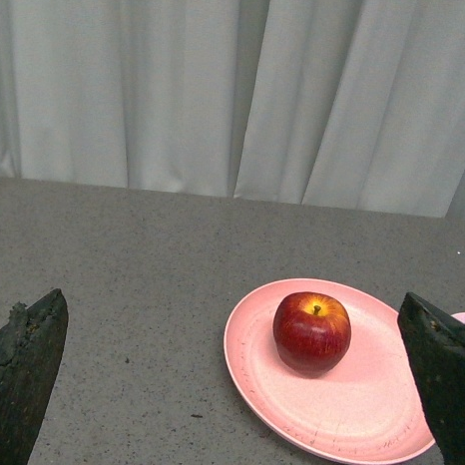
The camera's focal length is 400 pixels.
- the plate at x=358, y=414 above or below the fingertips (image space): below
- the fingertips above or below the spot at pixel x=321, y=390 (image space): above
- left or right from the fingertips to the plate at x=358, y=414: right
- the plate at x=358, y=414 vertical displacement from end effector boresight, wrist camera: down 11.0 in
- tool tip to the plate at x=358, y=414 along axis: 6.5 in
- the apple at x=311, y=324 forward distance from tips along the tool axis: 8.2 in
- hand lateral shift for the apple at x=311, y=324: right 4.1 in
